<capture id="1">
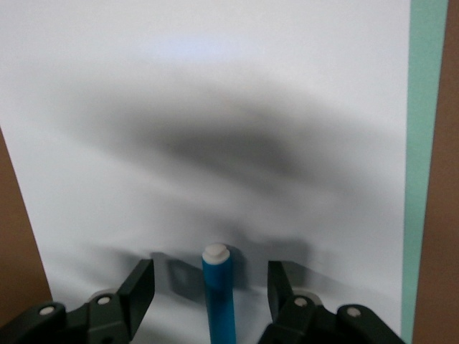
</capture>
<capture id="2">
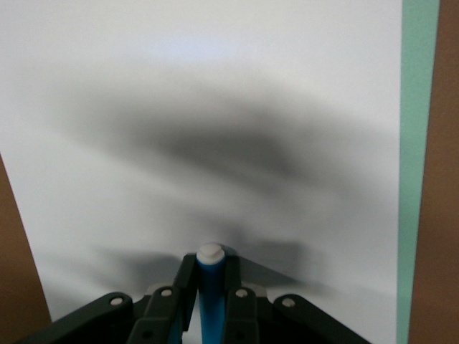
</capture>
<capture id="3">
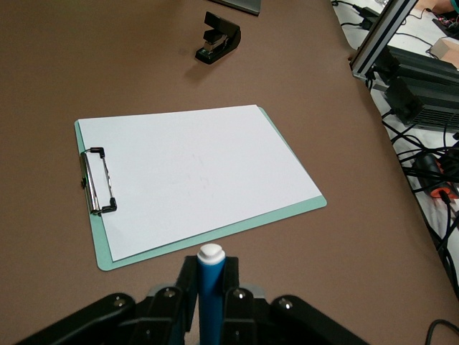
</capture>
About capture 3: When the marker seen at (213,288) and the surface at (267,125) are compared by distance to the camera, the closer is the marker seen at (213,288).
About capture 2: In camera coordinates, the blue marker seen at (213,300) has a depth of 14.9 cm.
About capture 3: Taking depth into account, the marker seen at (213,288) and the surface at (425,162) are 52.7 cm apart.
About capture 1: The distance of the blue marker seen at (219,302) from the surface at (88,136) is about 11.6 cm.
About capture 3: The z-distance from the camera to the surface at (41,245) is 27.1 cm.
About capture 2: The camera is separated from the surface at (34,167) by 15.2 cm.
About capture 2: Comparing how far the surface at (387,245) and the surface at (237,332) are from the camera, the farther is the surface at (387,245).
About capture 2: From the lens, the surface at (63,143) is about 14.8 cm away.
